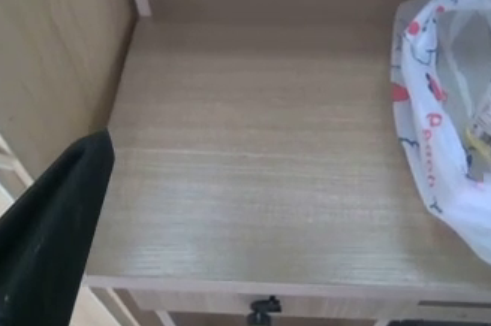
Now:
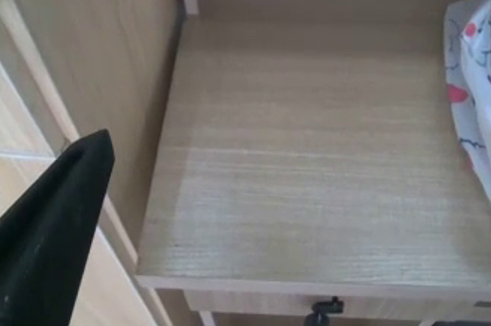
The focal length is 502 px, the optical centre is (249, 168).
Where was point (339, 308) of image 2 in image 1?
[276, 307]
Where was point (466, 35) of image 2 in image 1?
[409, 33]
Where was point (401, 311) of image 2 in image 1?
[348, 310]
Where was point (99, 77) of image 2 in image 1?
[27, 78]
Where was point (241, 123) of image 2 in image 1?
[186, 123]
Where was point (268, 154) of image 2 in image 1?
[210, 154]
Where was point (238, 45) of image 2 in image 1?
[189, 46]
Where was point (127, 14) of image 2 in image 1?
[63, 16]
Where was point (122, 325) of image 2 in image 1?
[86, 325]
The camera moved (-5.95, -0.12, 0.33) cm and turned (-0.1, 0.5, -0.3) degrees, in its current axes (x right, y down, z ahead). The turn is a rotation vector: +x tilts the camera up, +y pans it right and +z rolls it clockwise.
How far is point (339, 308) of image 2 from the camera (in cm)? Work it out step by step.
Match in image 1: (276, 307)
Lens distortion: small
Corrected for the turn = (276, 307) rotated by (0.1, -0.5, 0.3) degrees = (271, 306)
Disparity in x = 271 − 339 = -68 px
Pixels from centre = 271 − 249 = 22 px
Depth = (focal length × move right − pixels from centre × move ahead) / disparity = (502 × (-5.95) − 22 × 0.33) / (-68) = (-2986.9 − 7.26) / (-68) = -2994.16 / (-68) = 44.0 cm
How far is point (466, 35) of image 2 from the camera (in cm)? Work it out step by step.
Match in image 1: (409, 33)
Lens distortion: small
Corrected for the turn = (409, 33) rotated by (0.1, -0.5, 0.3) degrees = (405, 33)
Disparity in x = 405 − 466 = -61 px
Pixels from centre = 405 − 249 = 156 px
Depth = (focal length × move right − pixels from centre × move ahead) / disparity = (502 × (-5.95) − 156 × 0.33) / (-61) = (-2986.9 − 51.48) / (-61) = -3038.38 / (-61) = 49.8 cm
